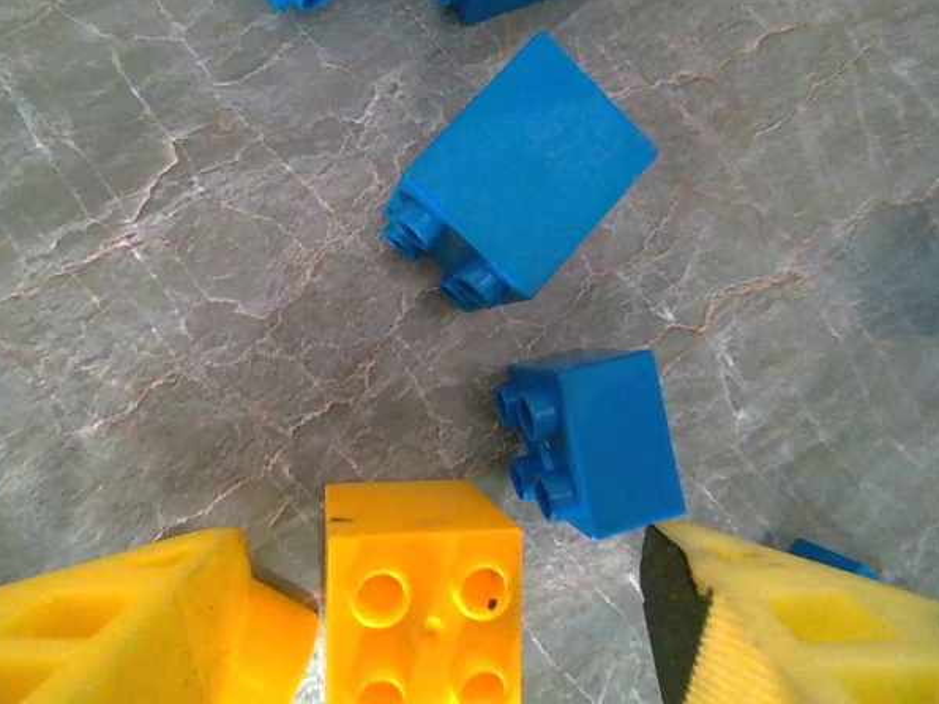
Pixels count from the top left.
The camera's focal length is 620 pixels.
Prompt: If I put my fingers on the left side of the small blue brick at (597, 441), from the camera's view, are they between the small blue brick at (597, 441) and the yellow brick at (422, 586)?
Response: yes

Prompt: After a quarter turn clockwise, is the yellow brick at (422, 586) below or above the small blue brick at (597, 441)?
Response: above

